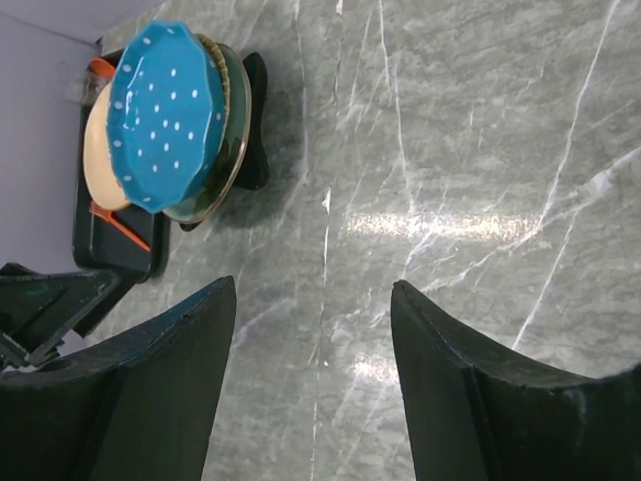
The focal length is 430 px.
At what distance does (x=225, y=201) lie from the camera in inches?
20.78

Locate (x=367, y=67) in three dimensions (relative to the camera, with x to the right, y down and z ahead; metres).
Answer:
(0.044, -0.165, 0.408)

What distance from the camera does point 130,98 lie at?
499mm

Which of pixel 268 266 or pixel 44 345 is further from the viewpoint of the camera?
pixel 268 266

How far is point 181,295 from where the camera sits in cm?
57.8

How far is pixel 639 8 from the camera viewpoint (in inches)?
11.01

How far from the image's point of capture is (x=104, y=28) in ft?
2.349

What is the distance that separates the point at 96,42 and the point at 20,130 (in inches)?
8.04

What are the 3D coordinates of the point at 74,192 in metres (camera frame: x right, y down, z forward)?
(-0.433, -0.084, 0.756)

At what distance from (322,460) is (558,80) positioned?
398mm

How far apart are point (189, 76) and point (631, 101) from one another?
0.377 m

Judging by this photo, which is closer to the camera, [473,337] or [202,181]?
[473,337]

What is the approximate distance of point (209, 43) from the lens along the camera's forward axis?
0.436 meters

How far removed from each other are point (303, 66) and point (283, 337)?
0.291 meters

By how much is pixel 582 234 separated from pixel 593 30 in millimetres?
143

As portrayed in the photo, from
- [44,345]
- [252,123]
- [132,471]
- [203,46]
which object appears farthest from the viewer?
[252,123]

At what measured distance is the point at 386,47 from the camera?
395mm

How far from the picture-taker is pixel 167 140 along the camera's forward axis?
0.459 meters

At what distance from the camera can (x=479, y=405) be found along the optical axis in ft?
0.200

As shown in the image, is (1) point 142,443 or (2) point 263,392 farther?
(2) point 263,392

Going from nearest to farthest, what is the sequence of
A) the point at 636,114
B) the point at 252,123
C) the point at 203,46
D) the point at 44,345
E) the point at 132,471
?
the point at 132,471
the point at 636,114
the point at 44,345
the point at 203,46
the point at 252,123

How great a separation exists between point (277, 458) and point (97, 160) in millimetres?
516

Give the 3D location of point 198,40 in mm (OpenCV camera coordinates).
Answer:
(-117, -191, 407)
